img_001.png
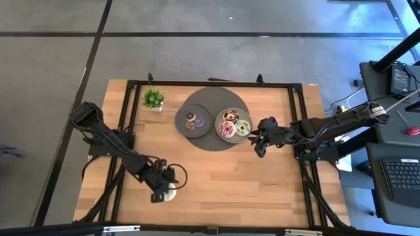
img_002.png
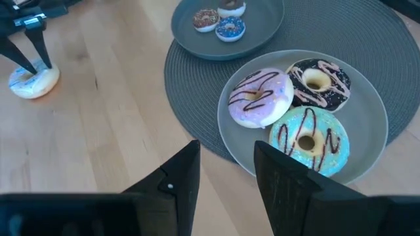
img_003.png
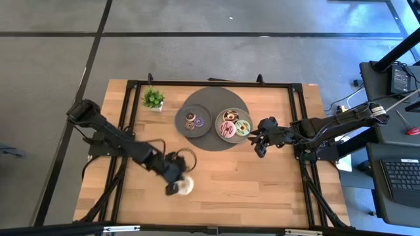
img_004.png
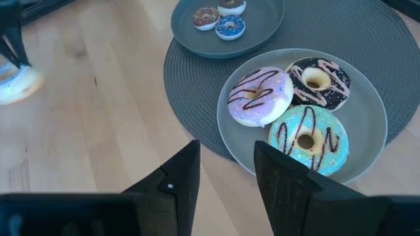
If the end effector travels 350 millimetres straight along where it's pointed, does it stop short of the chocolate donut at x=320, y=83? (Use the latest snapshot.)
no
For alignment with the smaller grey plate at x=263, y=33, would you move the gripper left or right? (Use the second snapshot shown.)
I'm going with right.
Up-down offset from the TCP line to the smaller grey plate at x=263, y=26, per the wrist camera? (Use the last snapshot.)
The smaller grey plate at x=263, y=26 is 75 millimetres up.
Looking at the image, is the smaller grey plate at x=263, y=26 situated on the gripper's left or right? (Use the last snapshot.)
Right, that's it.
